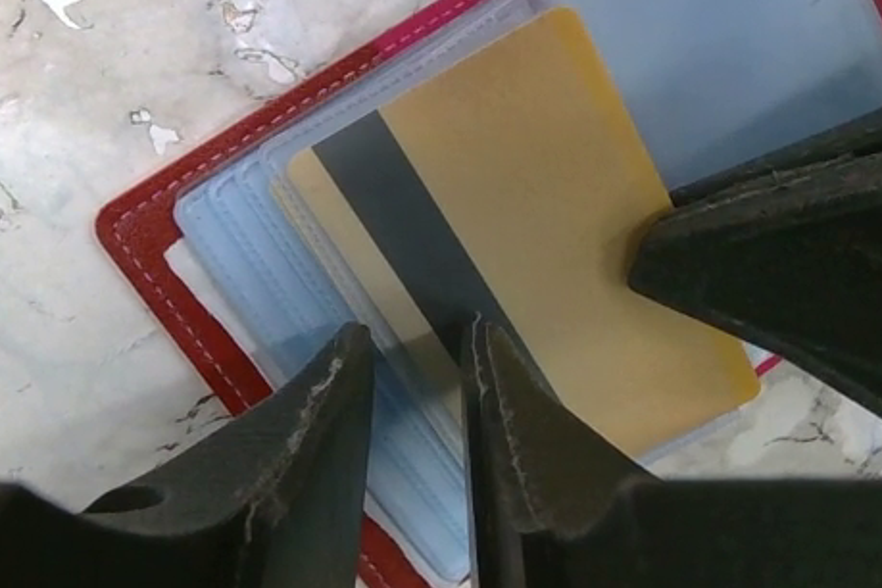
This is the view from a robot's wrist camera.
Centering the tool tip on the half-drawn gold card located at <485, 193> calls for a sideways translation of 0.5 in to the right.
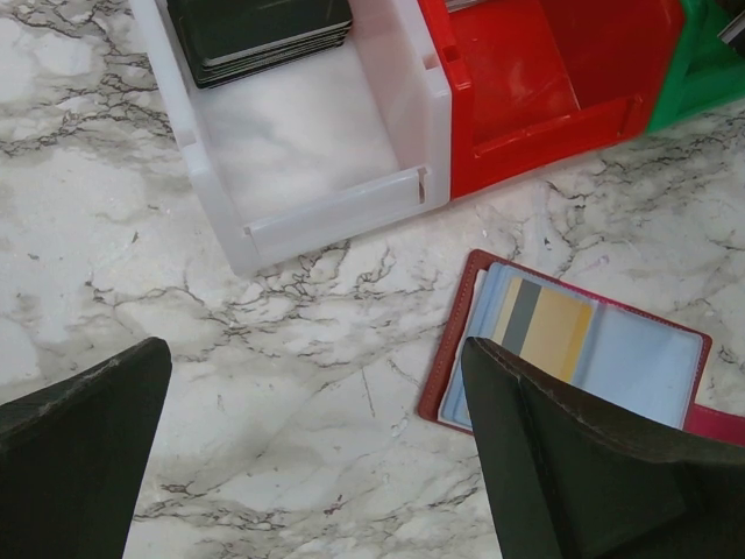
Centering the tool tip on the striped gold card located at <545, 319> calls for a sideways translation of 5.0 in to the right.
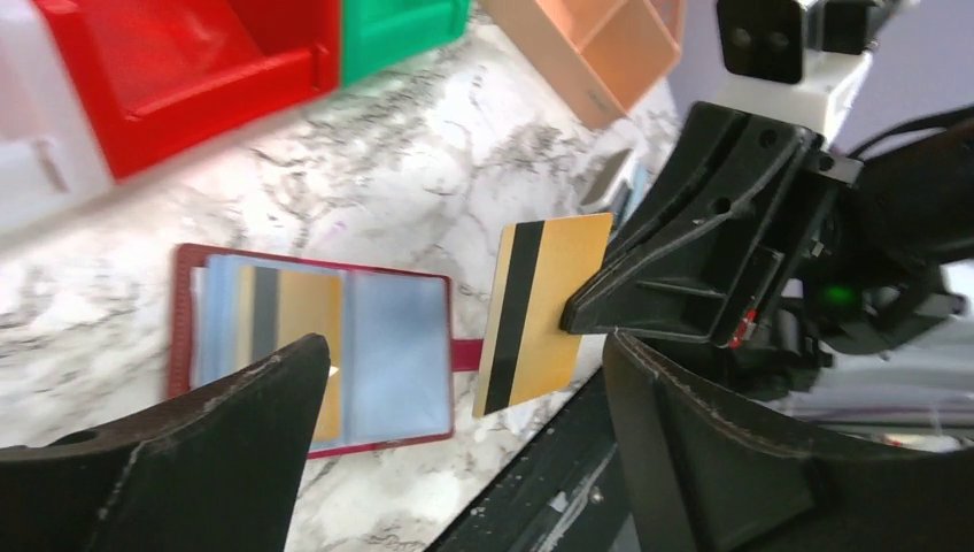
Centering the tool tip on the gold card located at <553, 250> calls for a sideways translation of 1.2 in to the right.
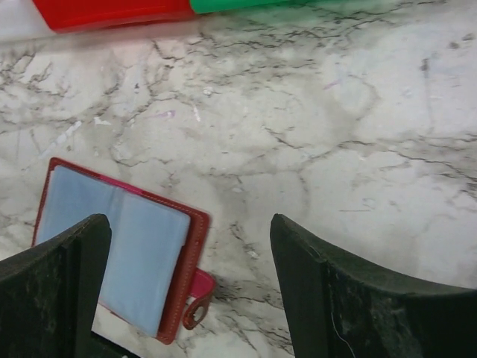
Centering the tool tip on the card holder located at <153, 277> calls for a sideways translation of 1.1 in to the left.
